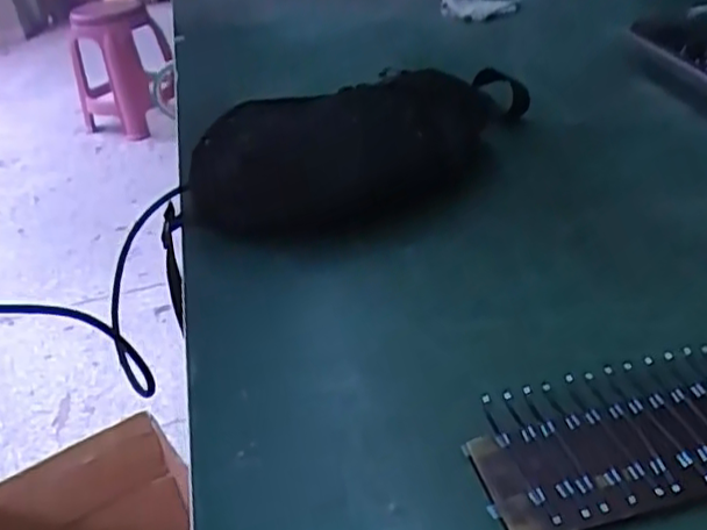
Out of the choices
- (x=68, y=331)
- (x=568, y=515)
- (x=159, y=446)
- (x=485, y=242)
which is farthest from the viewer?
(x=68, y=331)

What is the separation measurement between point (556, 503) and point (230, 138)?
1.187 ft

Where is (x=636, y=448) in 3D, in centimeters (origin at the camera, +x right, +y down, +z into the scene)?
(13.5, 8.7, 35.1)

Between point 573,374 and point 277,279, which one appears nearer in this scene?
point 573,374

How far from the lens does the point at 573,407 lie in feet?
1.248

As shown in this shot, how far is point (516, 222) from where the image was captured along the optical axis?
1.785 ft

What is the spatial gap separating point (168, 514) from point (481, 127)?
88.7 cm

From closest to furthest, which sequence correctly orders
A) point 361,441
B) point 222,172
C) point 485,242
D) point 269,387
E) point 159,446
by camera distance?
point 361,441 → point 269,387 → point 485,242 → point 222,172 → point 159,446

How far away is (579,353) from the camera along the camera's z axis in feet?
1.345

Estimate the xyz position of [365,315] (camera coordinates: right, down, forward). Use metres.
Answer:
(0.008, 0.032, 0.462)

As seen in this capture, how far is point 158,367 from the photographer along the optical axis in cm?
158.5

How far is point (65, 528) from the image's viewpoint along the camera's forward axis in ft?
3.636

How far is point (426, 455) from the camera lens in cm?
36.1

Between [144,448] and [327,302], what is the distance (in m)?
0.725

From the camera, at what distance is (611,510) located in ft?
1.067

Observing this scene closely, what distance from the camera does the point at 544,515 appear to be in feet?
1.073

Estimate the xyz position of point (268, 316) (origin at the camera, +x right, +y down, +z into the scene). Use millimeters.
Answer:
(-55, 34, 479)

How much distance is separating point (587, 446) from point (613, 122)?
424 millimetres

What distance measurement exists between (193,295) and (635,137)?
42.1 cm

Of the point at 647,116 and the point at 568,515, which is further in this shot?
the point at 647,116

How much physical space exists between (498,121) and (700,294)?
0.264 metres

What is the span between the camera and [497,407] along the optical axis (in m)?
0.384

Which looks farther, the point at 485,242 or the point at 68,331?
the point at 68,331
